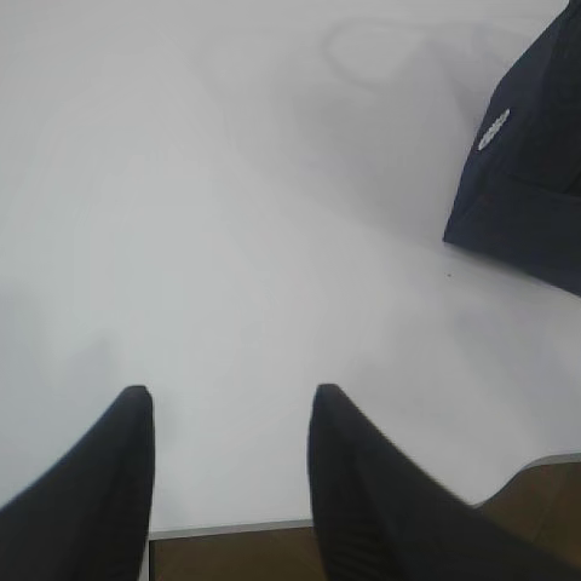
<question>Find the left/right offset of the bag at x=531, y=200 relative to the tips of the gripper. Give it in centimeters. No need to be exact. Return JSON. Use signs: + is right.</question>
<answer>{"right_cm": 20}</answer>
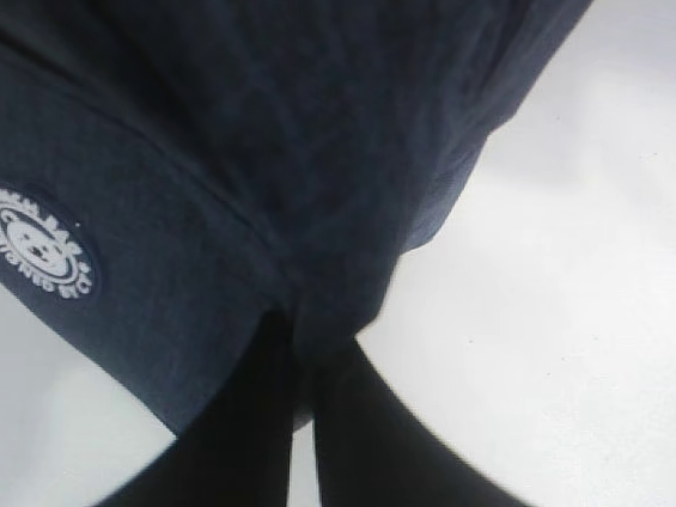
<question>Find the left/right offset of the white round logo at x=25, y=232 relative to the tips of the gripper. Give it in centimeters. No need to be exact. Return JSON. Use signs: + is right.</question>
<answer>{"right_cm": -7}</answer>
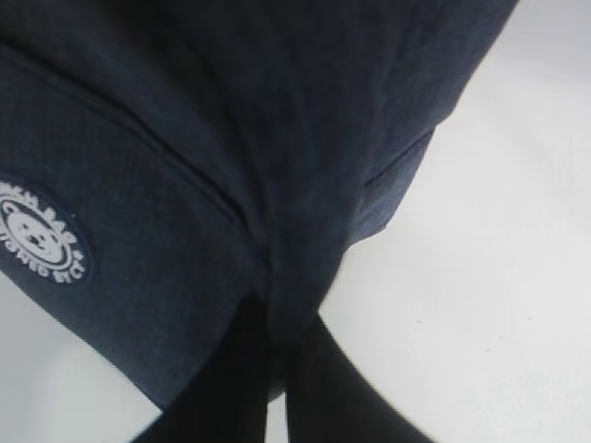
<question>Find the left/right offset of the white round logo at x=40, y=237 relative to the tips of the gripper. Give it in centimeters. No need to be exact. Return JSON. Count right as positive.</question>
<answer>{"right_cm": -6}</answer>
